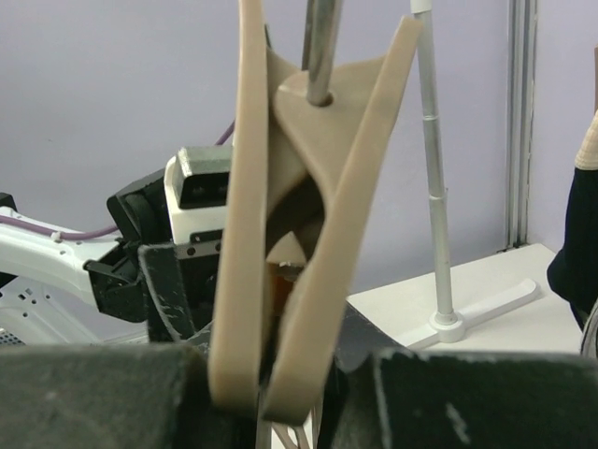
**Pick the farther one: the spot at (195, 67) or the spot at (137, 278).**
Farther: the spot at (195, 67)

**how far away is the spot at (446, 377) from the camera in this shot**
Somewhere near 3.3 cm.

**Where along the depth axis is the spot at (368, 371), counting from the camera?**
3.5 cm or so.

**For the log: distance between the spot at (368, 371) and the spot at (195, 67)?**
Estimated: 71.9 cm.

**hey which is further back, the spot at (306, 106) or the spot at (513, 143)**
My answer is the spot at (513, 143).

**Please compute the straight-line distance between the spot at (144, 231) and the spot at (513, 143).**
They're about 75.0 cm apart.

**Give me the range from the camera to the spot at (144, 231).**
32.9 cm.

